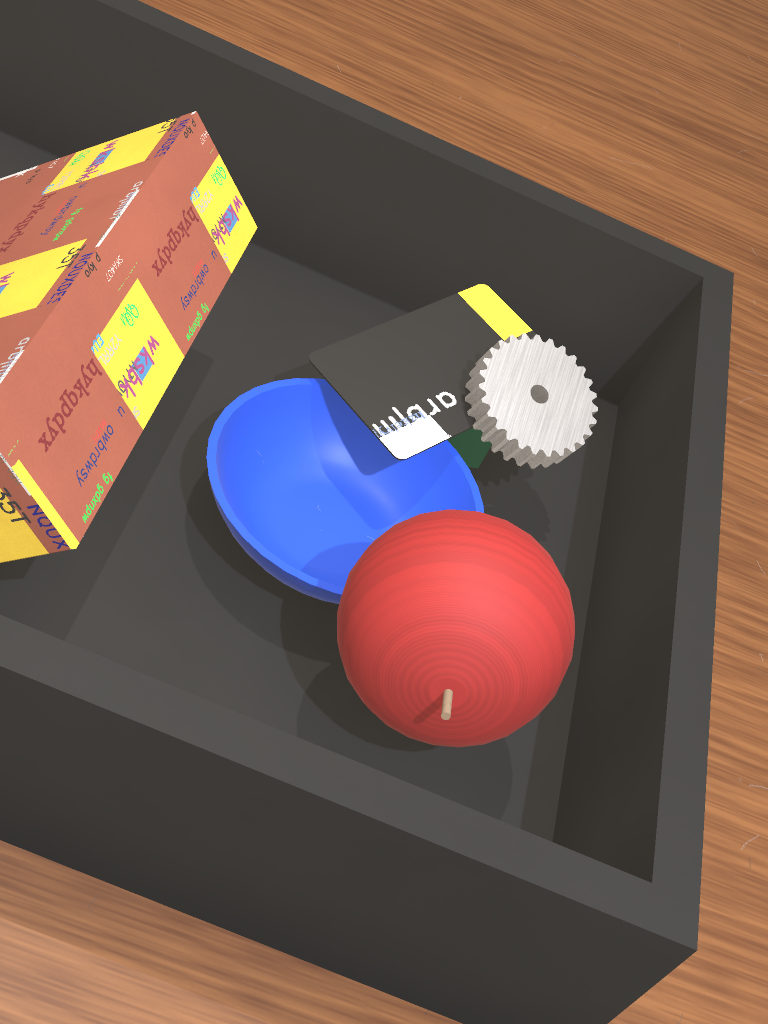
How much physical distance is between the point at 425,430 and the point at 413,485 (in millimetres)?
26

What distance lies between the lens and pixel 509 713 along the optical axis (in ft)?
1.190

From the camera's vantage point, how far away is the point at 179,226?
16.26 inches

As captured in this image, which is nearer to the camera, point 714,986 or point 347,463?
point 714,986

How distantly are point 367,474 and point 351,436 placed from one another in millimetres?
15

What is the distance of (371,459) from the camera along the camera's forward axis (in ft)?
1.561

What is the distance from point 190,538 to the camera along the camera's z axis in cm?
43.7

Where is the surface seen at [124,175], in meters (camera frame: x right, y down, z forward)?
(-0.081, -0.105, 0.413)

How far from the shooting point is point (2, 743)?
0.319 meters

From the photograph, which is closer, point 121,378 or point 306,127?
point 121,378

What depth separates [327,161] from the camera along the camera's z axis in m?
0.520

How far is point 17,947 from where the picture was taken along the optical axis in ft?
1.095

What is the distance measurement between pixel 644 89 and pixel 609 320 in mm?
309

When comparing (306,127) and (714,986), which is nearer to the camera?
(714,986)

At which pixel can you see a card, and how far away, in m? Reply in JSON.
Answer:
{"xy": [419, 368], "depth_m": 0.471}

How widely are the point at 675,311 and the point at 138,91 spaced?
0.229 m

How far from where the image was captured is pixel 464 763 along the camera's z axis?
1.363ft

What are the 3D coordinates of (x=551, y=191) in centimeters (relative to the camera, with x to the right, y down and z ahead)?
(6.6, -12.6, 52.0)
